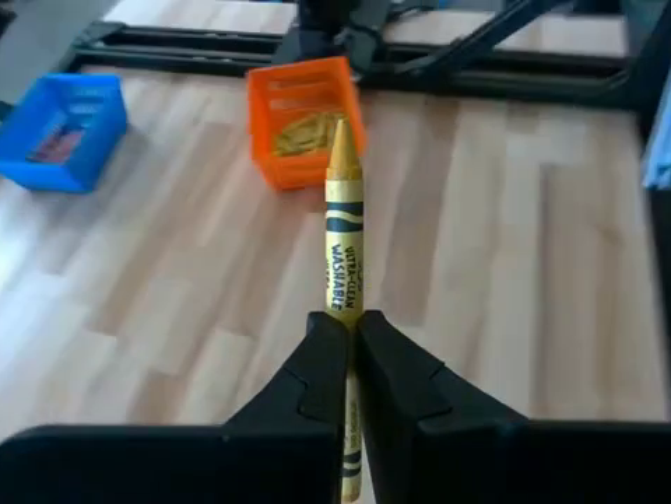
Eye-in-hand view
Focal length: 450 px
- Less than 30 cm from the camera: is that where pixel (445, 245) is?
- No.
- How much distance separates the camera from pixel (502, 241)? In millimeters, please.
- 436 mm.
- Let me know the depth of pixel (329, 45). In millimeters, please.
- 535 mm.
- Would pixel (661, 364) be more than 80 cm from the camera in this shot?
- No.
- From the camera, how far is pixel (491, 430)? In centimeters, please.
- 4.4 cm.
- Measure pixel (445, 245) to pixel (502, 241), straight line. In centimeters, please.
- 5.3 cm.
